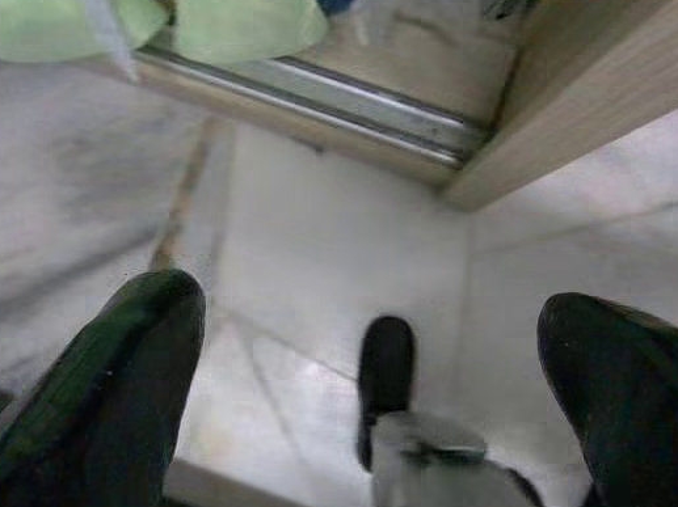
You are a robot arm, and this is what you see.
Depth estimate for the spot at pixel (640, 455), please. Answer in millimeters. ~72 millimeters
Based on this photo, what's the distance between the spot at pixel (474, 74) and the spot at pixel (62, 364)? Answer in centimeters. ~54.8 centimeters
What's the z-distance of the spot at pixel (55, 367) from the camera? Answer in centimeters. ~6.6 centimeters
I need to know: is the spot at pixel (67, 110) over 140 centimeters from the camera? Nope
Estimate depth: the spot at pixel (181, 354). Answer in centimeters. ~8.7 centimeters
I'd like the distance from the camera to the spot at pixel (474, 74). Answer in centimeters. ~54.9 centimeters
